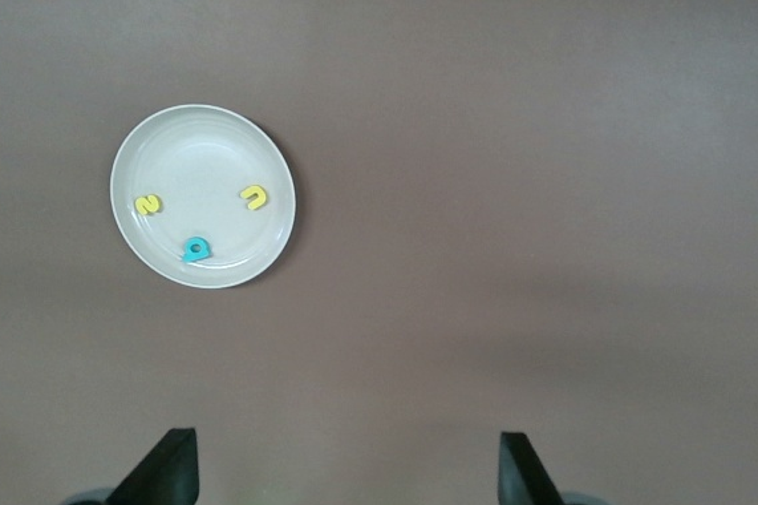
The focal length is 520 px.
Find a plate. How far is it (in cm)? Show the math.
Pixel: (202, 190)
Edge pixels: (110, 196), (294, 196)
Size in pixels = 294 - 110 = 184 px
Real size ≈ 19.8 cm
Depth = focal length * real size / size in pixels = 520 * 19.8 / 184 = 56.0 cm
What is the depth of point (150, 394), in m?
0.636
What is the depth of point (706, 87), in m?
0.544
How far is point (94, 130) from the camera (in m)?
0.554
